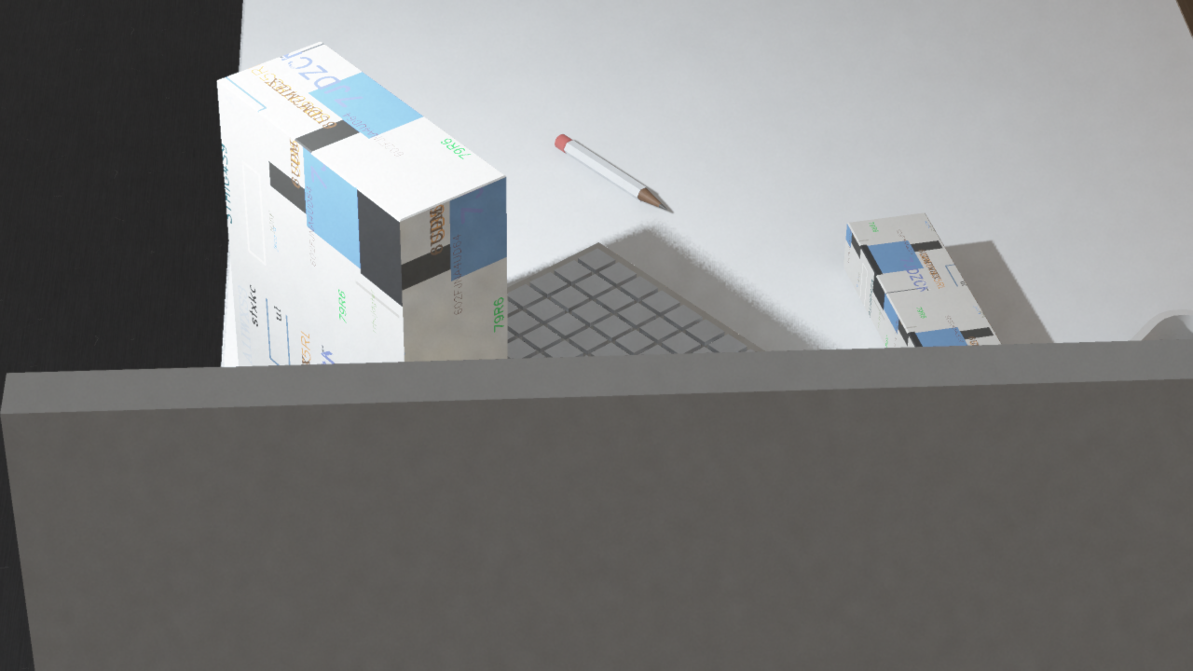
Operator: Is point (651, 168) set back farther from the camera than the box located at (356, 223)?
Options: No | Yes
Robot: Yes
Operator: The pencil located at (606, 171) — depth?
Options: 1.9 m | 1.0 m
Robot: 1.9 m
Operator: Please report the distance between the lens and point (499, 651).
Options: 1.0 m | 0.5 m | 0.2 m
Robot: 1.0 m
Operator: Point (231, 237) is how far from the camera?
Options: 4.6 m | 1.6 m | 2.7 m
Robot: 1.6 m
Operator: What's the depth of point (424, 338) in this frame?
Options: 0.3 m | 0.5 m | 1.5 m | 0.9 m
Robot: 1.5 m
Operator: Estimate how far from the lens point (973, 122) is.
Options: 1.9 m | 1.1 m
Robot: 1.9 m
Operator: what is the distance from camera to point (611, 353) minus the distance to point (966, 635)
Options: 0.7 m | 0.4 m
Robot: 0.7 m
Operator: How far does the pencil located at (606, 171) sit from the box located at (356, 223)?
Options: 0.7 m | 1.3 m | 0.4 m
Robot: 0.4 m
